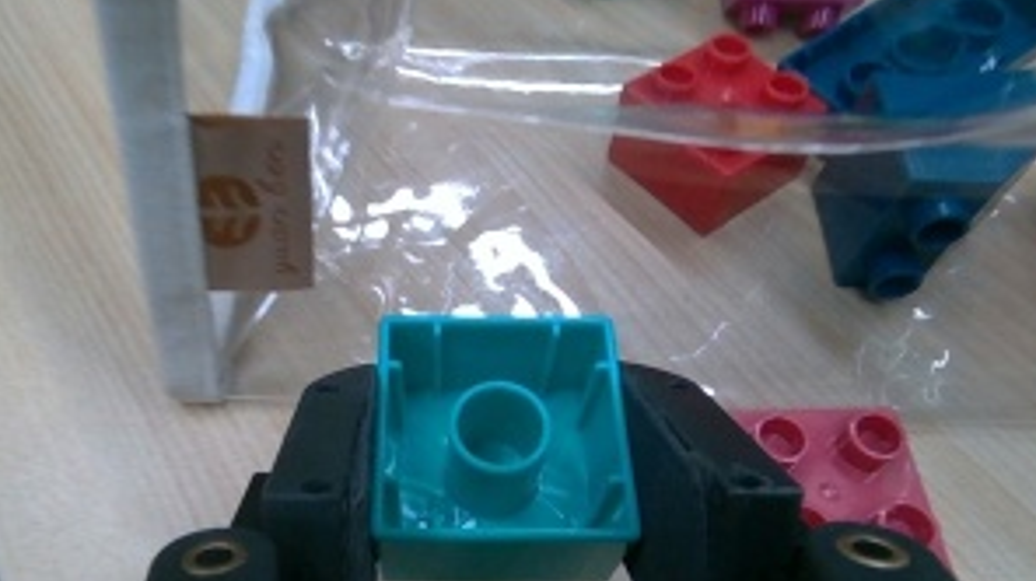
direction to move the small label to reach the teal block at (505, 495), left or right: right
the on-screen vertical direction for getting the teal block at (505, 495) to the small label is up
